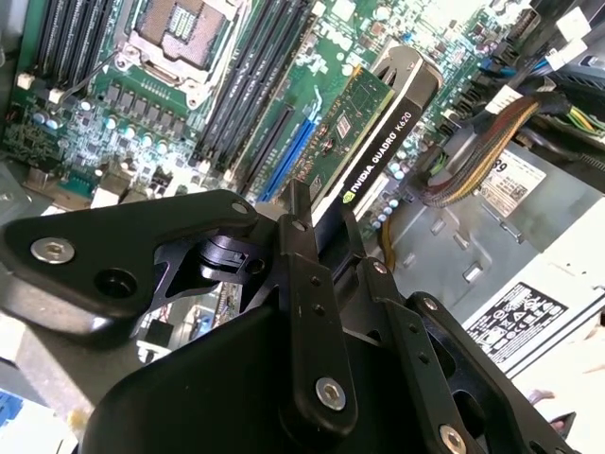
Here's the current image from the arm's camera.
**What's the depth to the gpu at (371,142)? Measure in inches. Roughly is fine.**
6 in

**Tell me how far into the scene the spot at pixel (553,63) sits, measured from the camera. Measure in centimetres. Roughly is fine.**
25 cm

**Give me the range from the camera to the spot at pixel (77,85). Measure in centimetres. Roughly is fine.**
27 cm

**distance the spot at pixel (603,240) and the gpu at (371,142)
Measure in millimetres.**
176 mm

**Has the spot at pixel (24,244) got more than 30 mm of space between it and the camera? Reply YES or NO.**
YES

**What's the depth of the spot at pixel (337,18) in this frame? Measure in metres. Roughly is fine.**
0.27 m

